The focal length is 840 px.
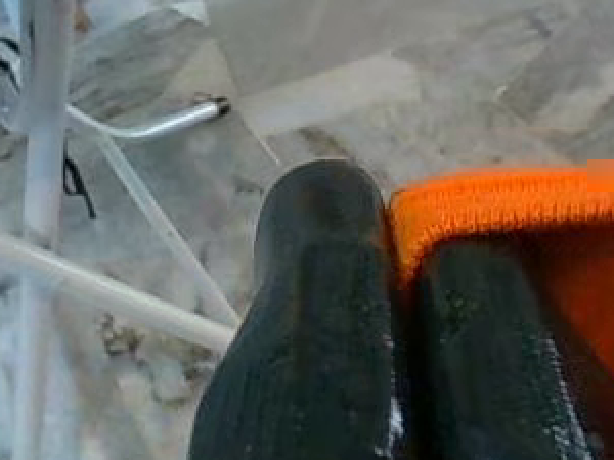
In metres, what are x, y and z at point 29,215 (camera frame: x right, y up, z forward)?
(-0.199, 0.011, 0.601)

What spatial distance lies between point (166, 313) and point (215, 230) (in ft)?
1.23

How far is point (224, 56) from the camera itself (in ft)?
4.32

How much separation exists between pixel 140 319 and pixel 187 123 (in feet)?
1.69

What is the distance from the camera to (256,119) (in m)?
1.21

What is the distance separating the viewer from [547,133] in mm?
1091

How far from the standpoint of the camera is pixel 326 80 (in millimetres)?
1238

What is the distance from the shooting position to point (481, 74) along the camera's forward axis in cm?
118.6

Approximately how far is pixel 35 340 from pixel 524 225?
65.4 centimetres

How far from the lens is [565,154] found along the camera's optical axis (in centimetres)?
106.3

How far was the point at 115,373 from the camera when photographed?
97.6 cm

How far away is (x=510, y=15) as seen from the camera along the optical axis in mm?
1265

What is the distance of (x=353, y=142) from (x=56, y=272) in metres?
0.61

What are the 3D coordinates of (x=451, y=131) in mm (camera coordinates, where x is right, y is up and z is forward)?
(199, 136, 1124)

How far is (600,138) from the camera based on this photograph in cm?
107.1

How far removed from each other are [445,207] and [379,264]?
0.01 metres

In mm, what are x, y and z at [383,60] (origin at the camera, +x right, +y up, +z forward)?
(118, 261, 1242)

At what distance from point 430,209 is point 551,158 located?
1035mm
